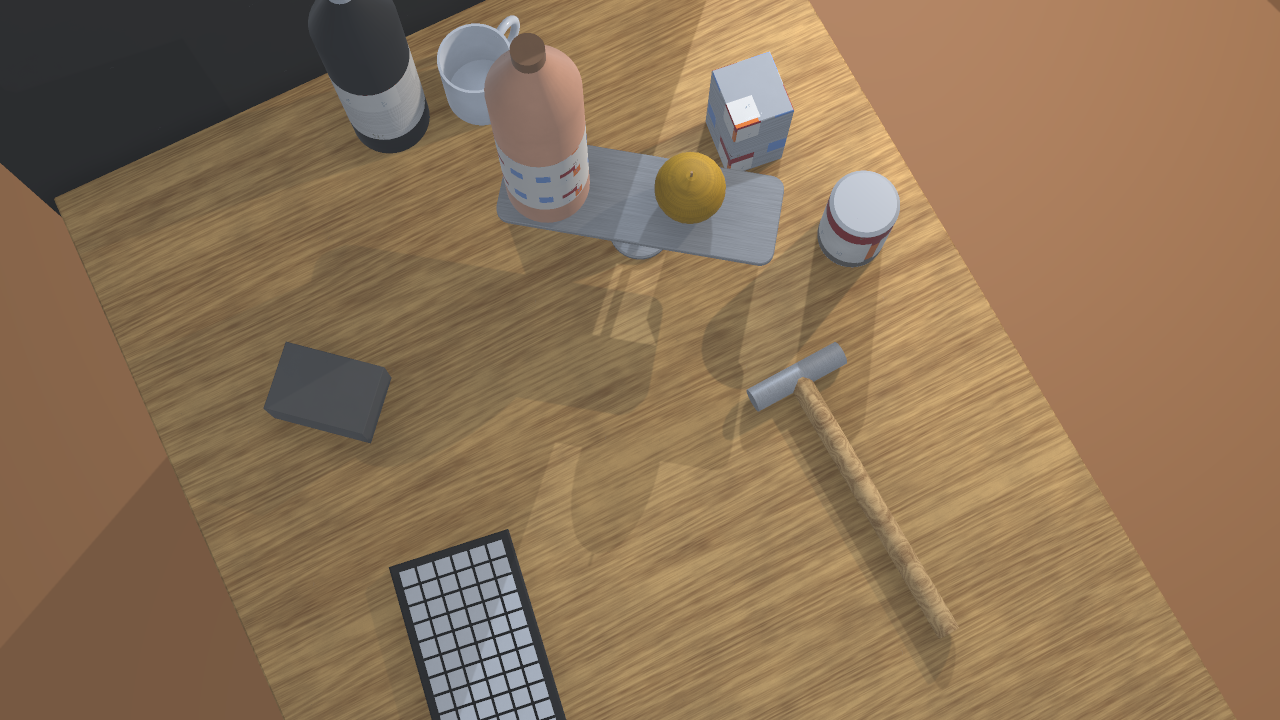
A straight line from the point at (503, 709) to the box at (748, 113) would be 2 ft long.
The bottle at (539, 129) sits 4 ft from the camera.
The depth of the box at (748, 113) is 5 ft.
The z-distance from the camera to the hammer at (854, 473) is 5 ft.
